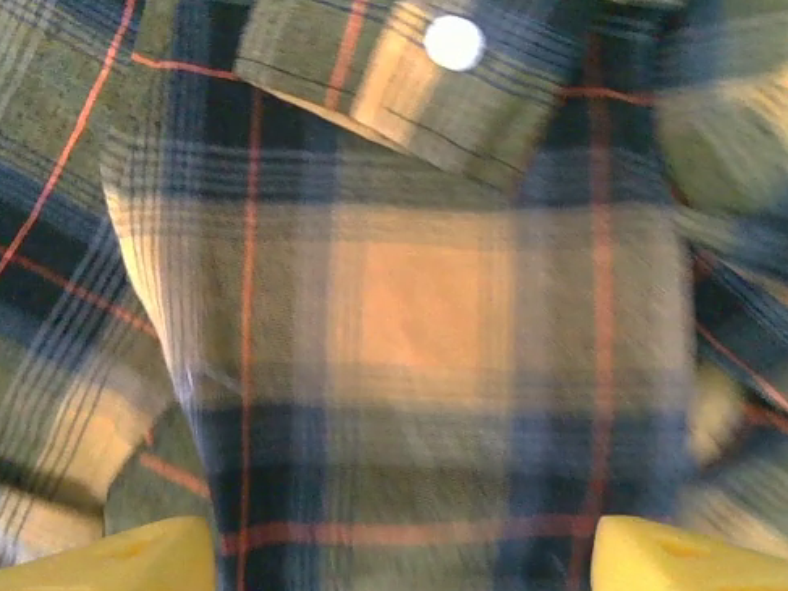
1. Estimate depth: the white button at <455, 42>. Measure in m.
Roughly 0.16 meters.
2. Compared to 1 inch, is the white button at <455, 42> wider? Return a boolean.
False
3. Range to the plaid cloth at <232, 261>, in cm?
18 centimeters from the camera.
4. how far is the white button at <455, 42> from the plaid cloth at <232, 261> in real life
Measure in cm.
roughly 8 centimeters
